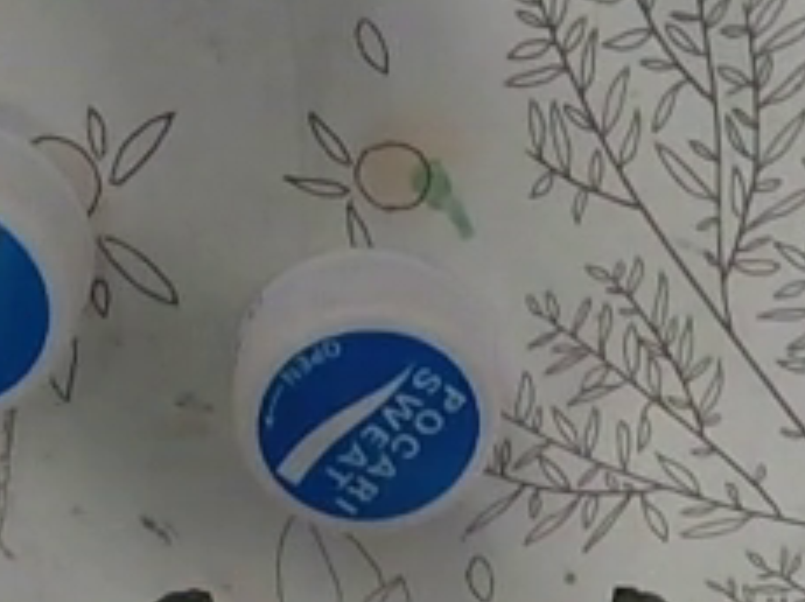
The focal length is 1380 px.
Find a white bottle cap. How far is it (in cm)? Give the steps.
Position in the image: (372, 362)
Edge pixels: (325, 519), (406, 258)
Span in the image = sqrt((406 - 325)^2 + (519 - 258)^2) = 273 px
Real span: about 3.1 cm
Distance = focal length * real span / span in the image = 1380 * 3.1 / 273 = 15.7 cm
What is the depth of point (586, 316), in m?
0.164
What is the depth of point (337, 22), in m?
0.143
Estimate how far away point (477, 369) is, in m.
0.151
